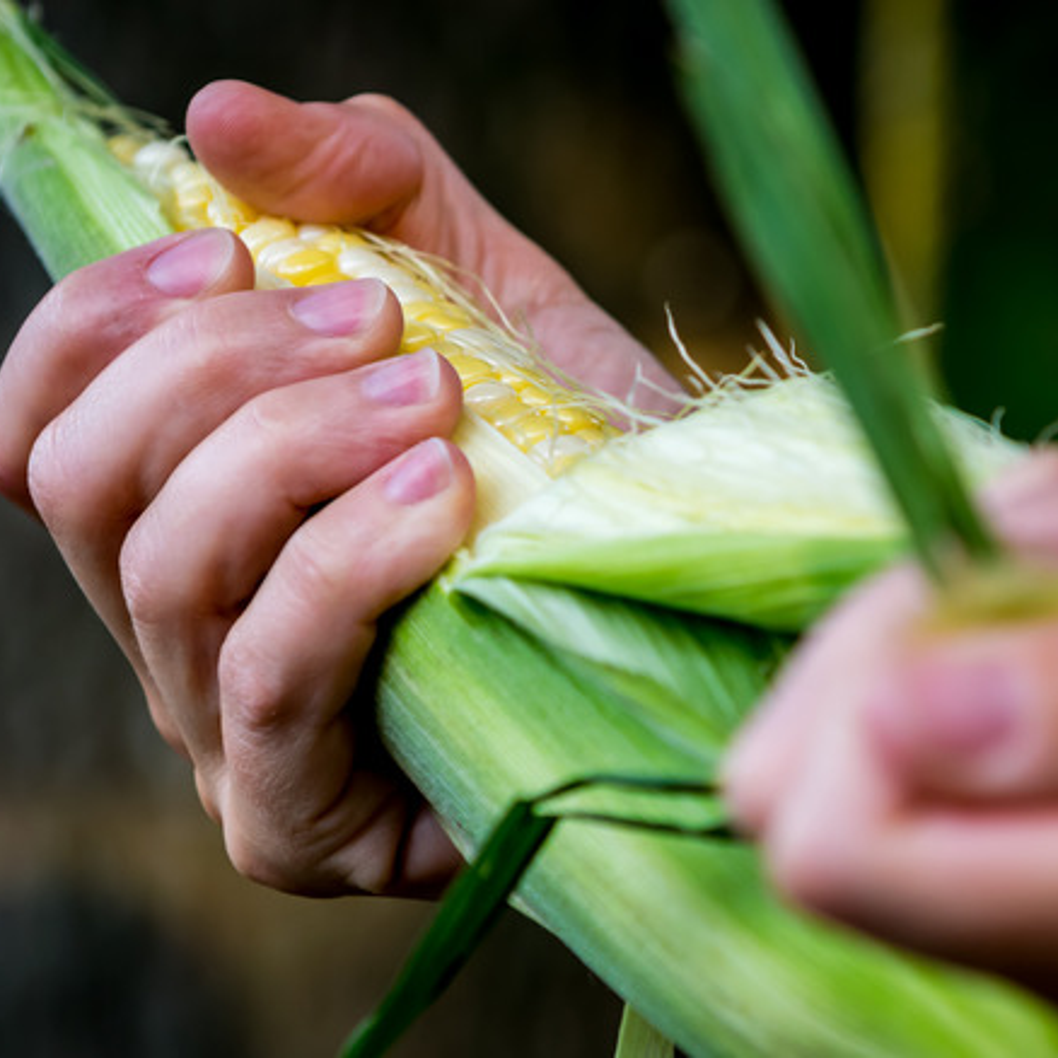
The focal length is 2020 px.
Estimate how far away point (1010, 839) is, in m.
0.15
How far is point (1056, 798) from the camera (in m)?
0.15
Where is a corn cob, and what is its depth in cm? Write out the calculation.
Position in the image: (416, 293)
Edge pixels: (112, 138), (605, 438)
Apparent span = sqrt((605 - 112)^2 + (438 - 138)^2) = 577 px
Actual span ≈ 8.5 cm
Distance from the camera = focal length * actual span / apparent span = 2020 * 8.5 / 577 = 29.8 cm
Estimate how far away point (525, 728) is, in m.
0.24
